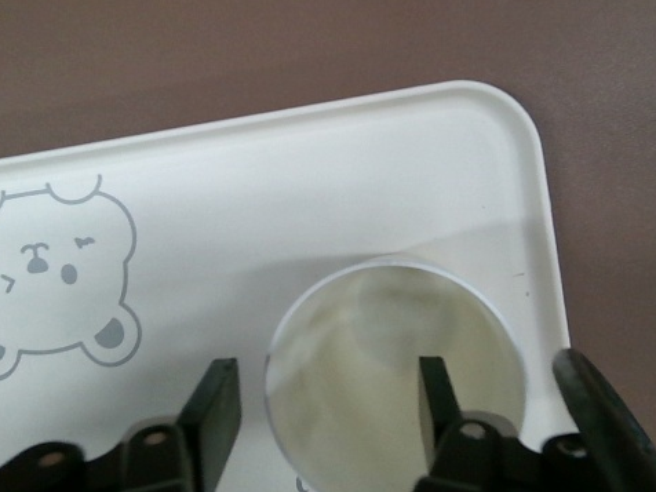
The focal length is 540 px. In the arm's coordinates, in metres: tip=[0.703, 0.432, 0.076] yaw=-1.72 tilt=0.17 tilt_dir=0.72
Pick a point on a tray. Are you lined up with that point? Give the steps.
Tray: pixel (262, 185)
Spot straight below the gripper: (353, 328)
Error right in the picture: about -0.041 m
Error up in the picture: about 0.061 m
Picture right, in the arm's axes = (cos(yaw), sin(yaw)) = (cos(-1.72), sin(-1.72)) = (-0.149, -0.989)
Picture up, in the arm's axes = (-sin(yaw), cos(yaw)) = (0.989, -0.149)
Move = error right * picture right + error up * picture up = -0.041 * (-0.149, -0.989) + 0.061 * (0.989, -0.149) = (0.066, 0.031) m
New position = tip + move = (0.703, 0.432) + (0.066, 0.031) = (0.769, 0.463) m
Length of the move = sqrt(0.066^2 + 0.031^2) = 0.073 m
Lined up (within 0.02 m)? 0.073 >= 0.02, so no
